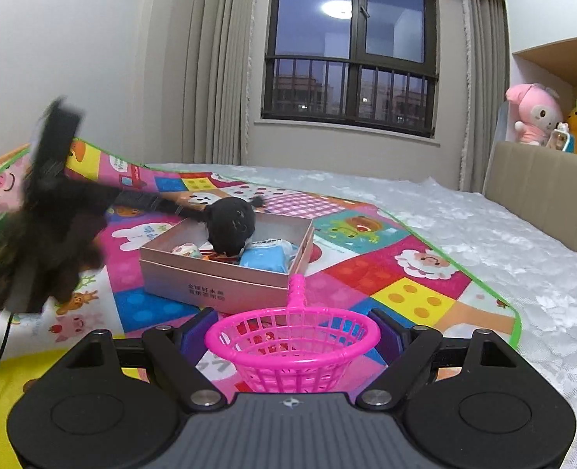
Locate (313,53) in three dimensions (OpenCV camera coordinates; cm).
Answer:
(19.9, -145.6, 200.6)

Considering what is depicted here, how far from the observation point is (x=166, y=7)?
52.91 inches

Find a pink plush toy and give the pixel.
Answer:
(536, 113)

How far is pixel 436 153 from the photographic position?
2048mm

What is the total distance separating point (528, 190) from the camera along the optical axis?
3.076ft

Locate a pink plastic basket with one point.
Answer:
(292, 354)

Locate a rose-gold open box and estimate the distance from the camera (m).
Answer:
(217,282), 0.322 m

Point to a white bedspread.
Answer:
(500,234)

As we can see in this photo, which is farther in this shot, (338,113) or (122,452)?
(338,113)

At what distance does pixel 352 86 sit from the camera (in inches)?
80.55

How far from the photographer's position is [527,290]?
40.4 cm

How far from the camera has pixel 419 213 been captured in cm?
81.6

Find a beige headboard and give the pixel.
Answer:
[540,187]

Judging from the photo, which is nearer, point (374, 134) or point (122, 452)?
point (122, 452)

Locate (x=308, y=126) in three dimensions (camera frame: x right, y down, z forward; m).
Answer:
(0.152, -0.832, 2.126)

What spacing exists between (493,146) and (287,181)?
5.711 ft

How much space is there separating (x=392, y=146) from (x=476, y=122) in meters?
0.735

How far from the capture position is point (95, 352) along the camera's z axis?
0.071 m

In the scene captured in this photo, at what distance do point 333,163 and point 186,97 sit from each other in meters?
1.288

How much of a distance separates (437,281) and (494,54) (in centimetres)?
236.4

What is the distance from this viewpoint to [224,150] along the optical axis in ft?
7.035

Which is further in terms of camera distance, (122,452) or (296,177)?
(296,177)

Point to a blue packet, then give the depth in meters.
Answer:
(264, 259), 0.376 meters
